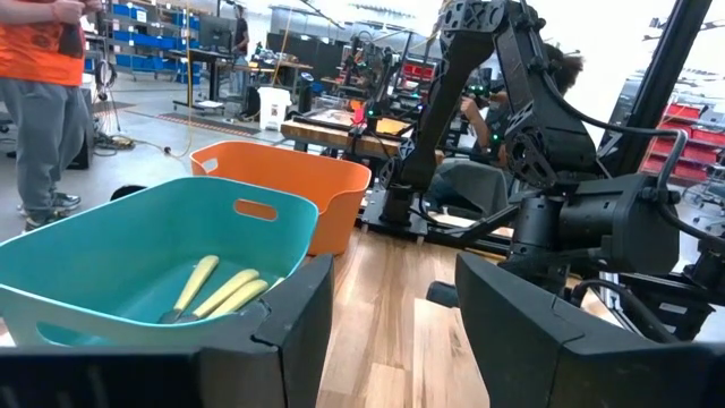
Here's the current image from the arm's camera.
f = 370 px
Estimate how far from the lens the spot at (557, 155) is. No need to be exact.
0.3 metres.
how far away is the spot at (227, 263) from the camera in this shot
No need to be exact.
0.5 metres.
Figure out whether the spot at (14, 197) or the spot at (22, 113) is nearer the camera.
The spot at (22, 113).
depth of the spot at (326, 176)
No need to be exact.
0.7 metres.
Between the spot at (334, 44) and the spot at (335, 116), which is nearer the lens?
The spot at (335, 116).
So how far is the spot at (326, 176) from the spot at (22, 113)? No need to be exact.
2.1 metres.
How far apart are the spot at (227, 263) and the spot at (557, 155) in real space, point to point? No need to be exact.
0.4 metres.
